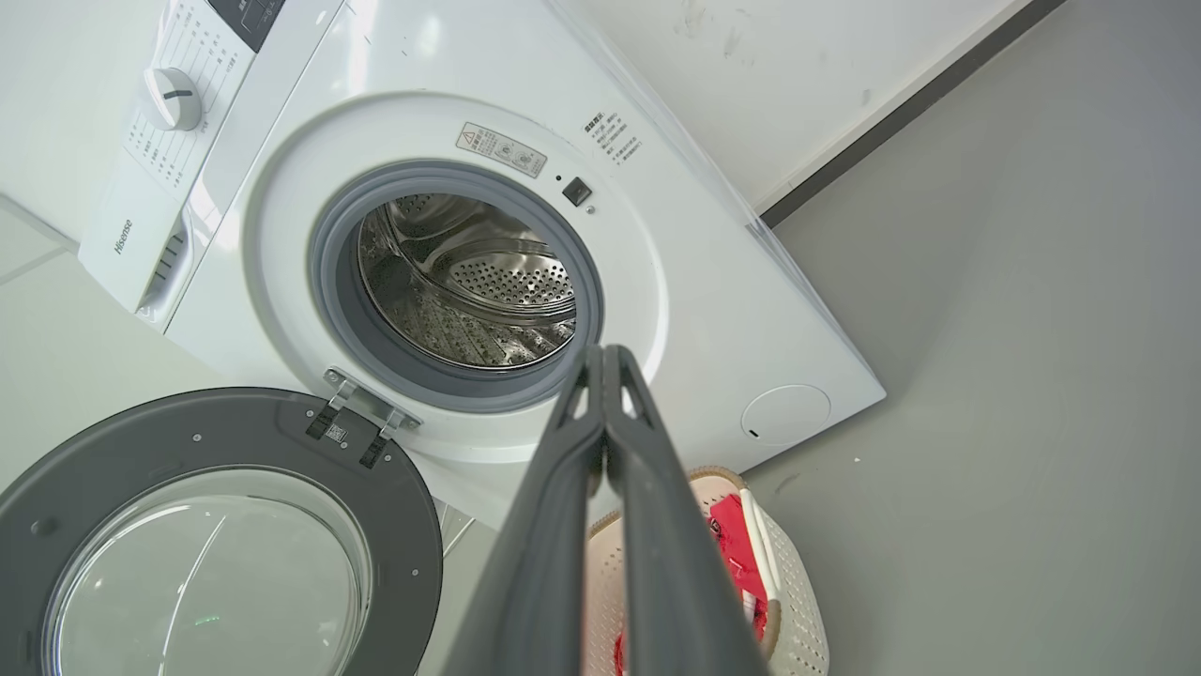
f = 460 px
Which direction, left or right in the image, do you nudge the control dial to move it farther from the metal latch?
left
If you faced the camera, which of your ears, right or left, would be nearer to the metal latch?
right
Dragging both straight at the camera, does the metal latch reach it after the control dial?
yes
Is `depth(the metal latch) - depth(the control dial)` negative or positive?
positive
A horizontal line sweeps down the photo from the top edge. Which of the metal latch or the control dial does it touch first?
the control dial
